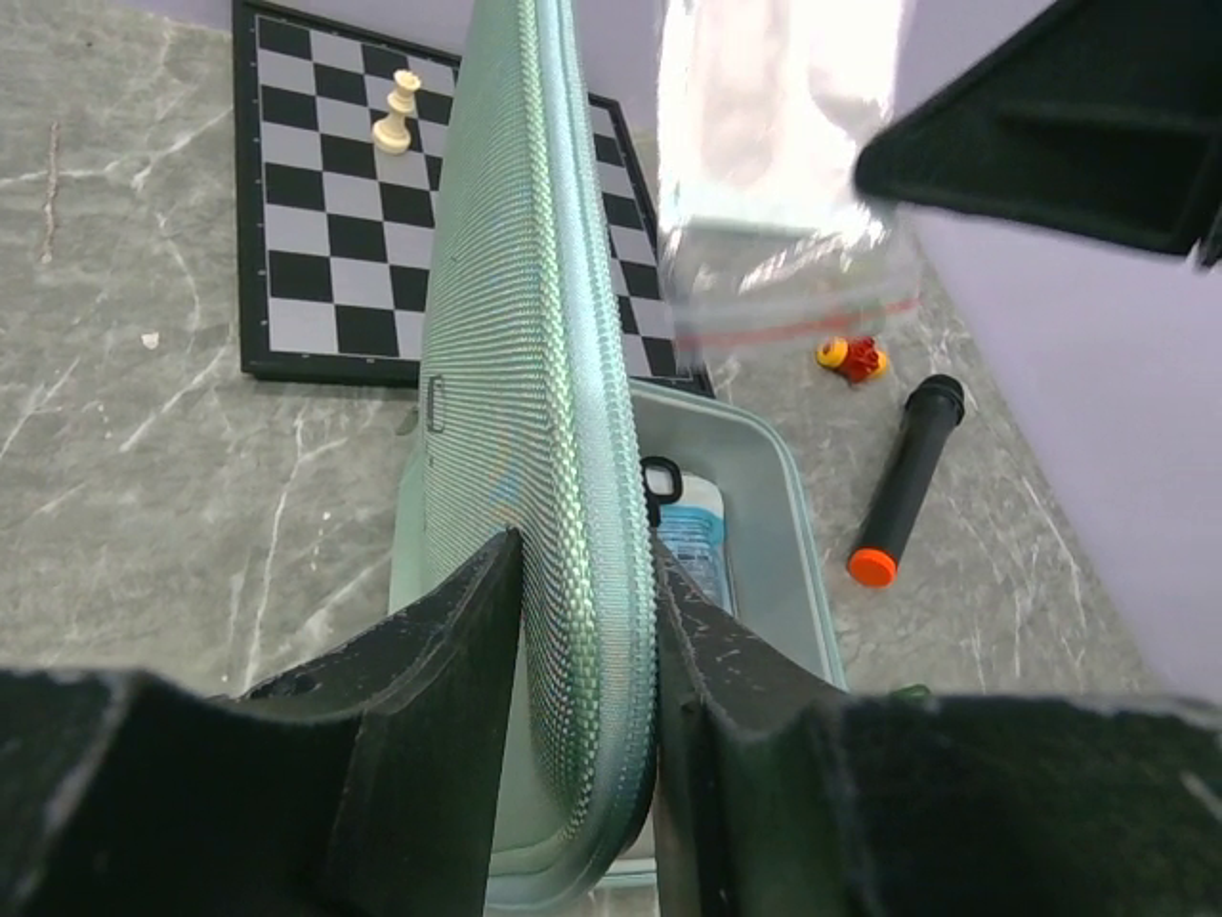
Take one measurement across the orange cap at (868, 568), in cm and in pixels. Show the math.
Physical size ≈ 3.4 cm
Edges: (848, 568), (896, 568)
Size in the image = 896 - 848 = 48 px
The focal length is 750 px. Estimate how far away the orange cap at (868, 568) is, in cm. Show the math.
Distance from the camera = focal length · physical size / size in the image = 750 · 3.4 / 48 = 53.1 cm
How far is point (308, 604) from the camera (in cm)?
37.6
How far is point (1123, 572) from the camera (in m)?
0.724
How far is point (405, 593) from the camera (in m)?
0.388
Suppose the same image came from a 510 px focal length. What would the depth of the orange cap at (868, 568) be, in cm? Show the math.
Distance from the camera = focal length · physical size / size in the image = 510 · 3.4 / 48 = 36.1 cm
